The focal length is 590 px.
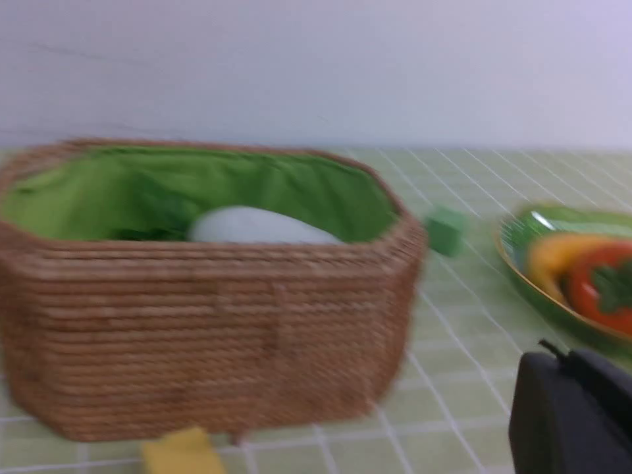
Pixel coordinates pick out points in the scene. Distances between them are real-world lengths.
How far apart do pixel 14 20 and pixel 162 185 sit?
355mm

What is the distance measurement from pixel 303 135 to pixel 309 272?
52.5cm

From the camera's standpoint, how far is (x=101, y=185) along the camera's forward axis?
43.6cm

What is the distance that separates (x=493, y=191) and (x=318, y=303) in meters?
0.52

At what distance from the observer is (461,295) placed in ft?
1.84

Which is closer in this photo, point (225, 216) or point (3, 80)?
point (225, 216)

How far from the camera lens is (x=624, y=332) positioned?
486 mm

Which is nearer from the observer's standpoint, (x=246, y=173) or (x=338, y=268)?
(x=338, y=268)

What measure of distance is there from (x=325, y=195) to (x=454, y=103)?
49.1 cm

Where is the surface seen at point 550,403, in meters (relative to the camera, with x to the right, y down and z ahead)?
(0.038, 0.027, 0.095)

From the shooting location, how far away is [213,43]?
2.411ft

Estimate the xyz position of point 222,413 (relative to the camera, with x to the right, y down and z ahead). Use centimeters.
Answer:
(-5.7, 10.9, 36.8)

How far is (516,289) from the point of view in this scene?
1.889ft

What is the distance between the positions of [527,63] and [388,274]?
65.3 cm

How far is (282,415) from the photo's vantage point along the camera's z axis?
1.249 feet

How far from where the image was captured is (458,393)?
441 mm

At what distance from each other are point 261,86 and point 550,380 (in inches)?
28.48

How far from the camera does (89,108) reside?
0.73m

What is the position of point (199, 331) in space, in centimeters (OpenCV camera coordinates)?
(-6.6, 5.3, 33.7)

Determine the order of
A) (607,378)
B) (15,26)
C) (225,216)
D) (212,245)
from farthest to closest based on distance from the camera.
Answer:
(15,26) > (225,216) > (212,245) > (607,378)

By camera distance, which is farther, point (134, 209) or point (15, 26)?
point (15, 26)

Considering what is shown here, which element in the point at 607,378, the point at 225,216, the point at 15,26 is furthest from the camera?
the point at 15,26

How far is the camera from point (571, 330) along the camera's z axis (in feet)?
1.62
